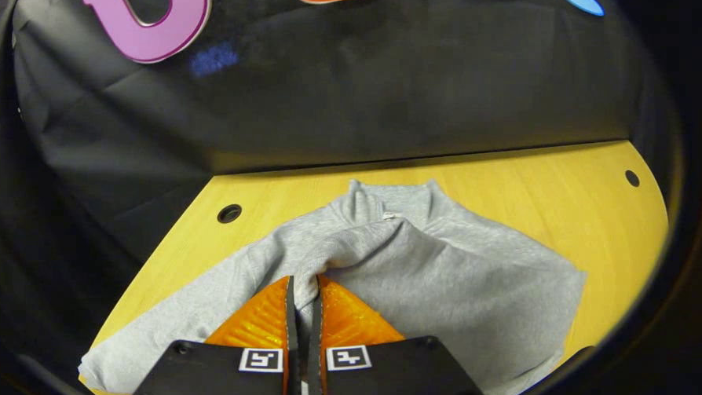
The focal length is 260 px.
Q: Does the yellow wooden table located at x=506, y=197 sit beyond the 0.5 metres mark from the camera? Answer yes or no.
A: No.
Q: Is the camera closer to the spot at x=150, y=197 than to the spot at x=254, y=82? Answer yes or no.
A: No.
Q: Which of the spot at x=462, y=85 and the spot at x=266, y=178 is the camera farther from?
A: The spot at x=266, y=178, I'd say.
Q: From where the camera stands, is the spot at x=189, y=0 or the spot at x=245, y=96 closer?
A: The spot at x=189, y=0 is in front.
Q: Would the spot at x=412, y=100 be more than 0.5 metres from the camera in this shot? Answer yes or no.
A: No.
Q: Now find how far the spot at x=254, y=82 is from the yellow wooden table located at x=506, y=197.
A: Estimated: 0.476 metres.
